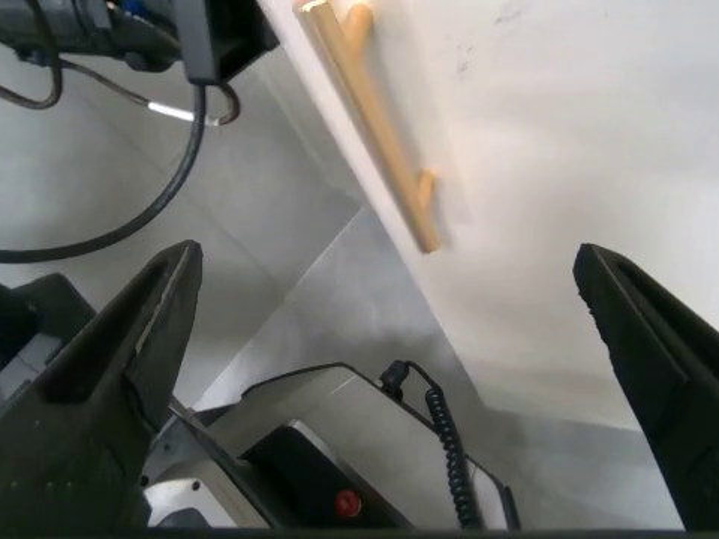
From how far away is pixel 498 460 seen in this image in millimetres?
729

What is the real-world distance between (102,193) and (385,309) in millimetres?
518

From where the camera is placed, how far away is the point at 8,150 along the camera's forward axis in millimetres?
615

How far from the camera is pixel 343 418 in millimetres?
610

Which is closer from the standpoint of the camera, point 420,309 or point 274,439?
point 274,439

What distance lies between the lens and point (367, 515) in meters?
0.541

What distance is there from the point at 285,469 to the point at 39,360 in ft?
0.975

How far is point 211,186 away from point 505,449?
0.622 m

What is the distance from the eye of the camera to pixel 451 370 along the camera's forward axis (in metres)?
0.836

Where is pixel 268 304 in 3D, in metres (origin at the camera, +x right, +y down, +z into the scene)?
(-0.188, 0.073, 1.015)

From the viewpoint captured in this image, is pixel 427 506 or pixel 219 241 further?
pixel 219 241

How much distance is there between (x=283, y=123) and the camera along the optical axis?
0.844m

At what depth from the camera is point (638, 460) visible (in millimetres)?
670

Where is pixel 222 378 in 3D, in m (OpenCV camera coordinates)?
(-0.285, 0.226, 1.020)

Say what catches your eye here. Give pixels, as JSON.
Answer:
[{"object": "handle", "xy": [375, 122]}]

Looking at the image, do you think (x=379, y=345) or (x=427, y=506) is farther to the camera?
(x=379, y=345)

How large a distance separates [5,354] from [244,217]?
1.529 ft

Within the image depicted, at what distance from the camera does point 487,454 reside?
2.429ft
